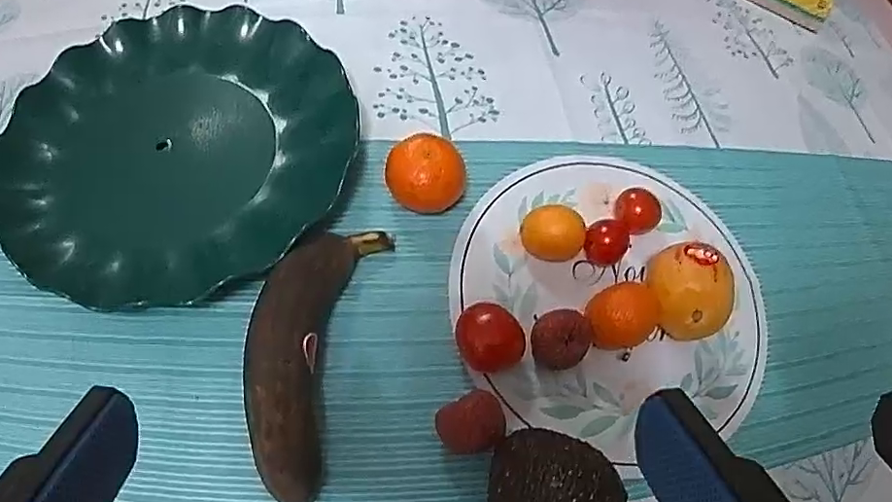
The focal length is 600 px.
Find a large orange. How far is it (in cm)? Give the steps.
Position in the image: (423, 173)
Opposite edges: (385, 173), (465, 173)
Apparent size = 465 - 385 = 80 px
True size ≈ 4.5 cm
Depth = focal length × true size / apparent size = 600 × 4.5 / 80 = 33.8 cm
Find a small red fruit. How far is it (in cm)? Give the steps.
Position in the image: (488, 336)
Opposite edges: (478, 303), (500, 368)
Apparent size = √((500 - 478)² + (368 - 303)²) = 69 px
True size ≈ 3.4 cm
Depth = focal length × true size / apparent size = 600 × 3.4 / 69 = 29.6 cm
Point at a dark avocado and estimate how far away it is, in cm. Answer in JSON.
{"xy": [558, 498], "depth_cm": 21.4}
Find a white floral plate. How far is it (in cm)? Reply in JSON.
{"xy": [590, 401], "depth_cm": 28.8}
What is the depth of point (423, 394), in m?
0.289
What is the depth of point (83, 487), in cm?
8.5
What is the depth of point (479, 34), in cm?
43.9
